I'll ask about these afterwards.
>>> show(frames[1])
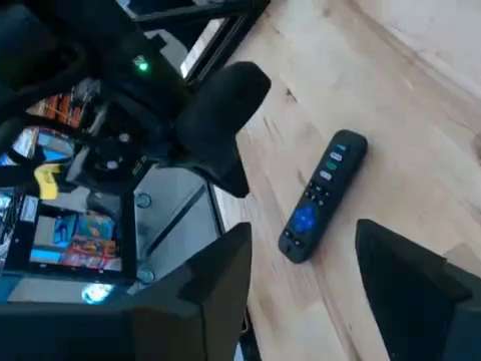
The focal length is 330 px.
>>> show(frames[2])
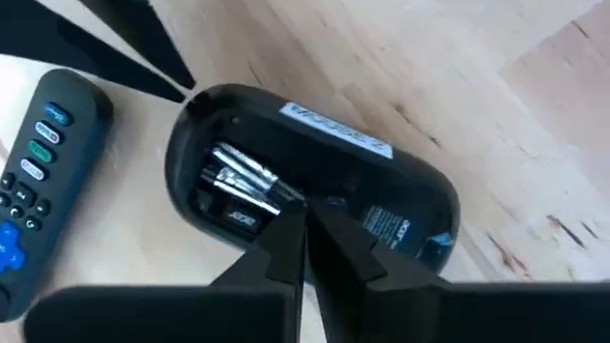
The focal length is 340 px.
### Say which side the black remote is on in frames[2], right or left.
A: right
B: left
B

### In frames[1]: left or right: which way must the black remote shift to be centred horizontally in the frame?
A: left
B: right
A

